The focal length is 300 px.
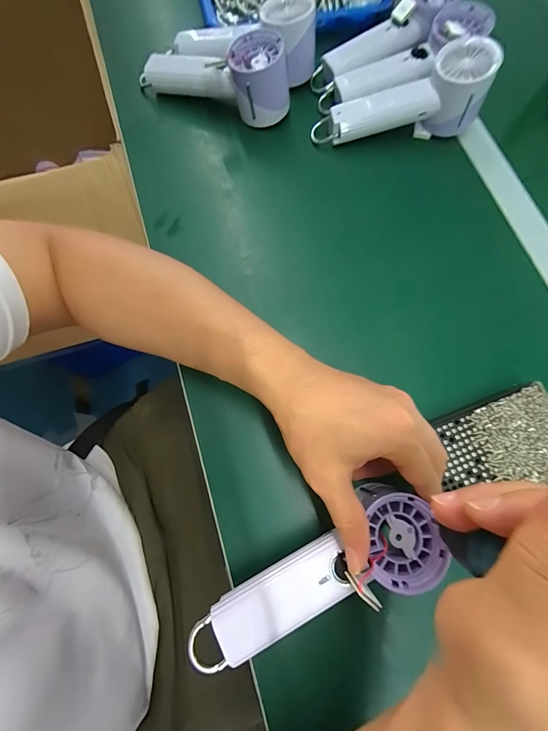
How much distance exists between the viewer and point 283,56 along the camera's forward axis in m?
0.33

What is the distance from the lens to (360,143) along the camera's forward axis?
0.37 meters

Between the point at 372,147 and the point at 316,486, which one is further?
the point at 372,147

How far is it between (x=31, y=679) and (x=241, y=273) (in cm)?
36.3

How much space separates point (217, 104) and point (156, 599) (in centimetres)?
59.7

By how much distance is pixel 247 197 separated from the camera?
36.3cm

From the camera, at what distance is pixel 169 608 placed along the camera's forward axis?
0.36m

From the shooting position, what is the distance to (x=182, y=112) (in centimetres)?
38.6

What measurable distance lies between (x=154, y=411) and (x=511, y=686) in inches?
17.19

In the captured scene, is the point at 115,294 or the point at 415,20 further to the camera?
the point at 415,20

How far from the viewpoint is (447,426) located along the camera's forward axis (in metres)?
0.27

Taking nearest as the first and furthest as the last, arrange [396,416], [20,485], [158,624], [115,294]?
[396,416], [115,294], [20,485], [158,624]

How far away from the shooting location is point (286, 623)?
212mm

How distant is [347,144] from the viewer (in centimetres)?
36.7

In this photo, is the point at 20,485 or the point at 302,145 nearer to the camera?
the point at 20,485

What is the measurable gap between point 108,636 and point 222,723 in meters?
0.24

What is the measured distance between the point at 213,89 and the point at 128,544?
0.55 meters

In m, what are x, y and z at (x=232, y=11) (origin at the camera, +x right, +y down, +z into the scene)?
(-0.054, -0.461, 0.396)

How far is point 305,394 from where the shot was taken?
0.20 meters

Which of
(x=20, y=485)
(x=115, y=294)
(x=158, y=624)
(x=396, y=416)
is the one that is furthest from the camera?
(x=158, y=624)

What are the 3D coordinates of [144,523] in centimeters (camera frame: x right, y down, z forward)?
(-16.2, 19.8, 38.2)

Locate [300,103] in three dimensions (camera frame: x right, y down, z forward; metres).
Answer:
(0.033, -0.326, 0.378)

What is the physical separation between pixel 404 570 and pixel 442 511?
10.8 cm
